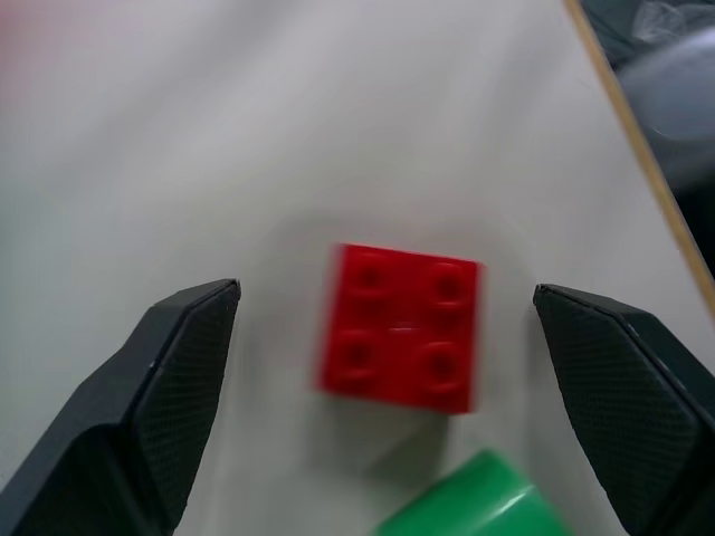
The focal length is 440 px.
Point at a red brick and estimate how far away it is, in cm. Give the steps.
Position in the image: (402, 328)
Edges: (394, 403), (415, 253)
Apparent span = √((415 − 394)² + (403 − 253)²) = 151 px
Physical span ≈ 3.2 cm
Depth = focal length × physical span / apparent span = 440 × 3.2 / 151 = 9.3 cm
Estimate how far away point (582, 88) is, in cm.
13.0
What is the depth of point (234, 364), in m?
0.107
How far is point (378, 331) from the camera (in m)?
0.092
